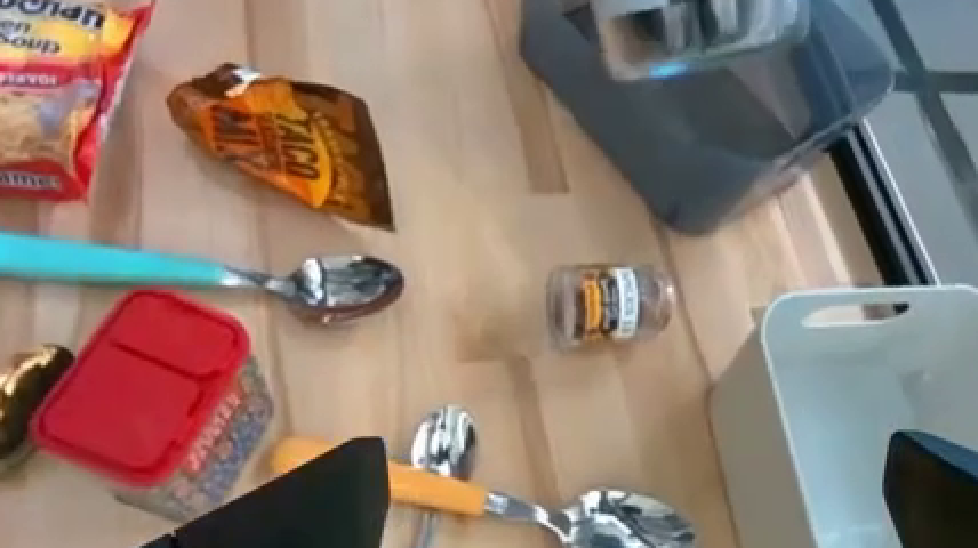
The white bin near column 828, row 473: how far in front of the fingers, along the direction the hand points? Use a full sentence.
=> Measured along the approach axis, the fingertips are short of the white bin near column 828, row 473 by 25 cm.
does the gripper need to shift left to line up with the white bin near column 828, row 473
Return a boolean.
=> false
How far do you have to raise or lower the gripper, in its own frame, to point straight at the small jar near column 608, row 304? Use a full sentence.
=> The up/down move of the end effector in its own frame that lines it up with the small jar near column 608, row 304 is 5 cm down.
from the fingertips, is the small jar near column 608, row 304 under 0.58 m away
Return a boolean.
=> true
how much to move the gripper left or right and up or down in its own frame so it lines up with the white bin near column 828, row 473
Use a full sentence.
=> To line the gripper up with the white bin near column 828, row 473 in its own frame, it should move 12 cm right and 14 cm down.
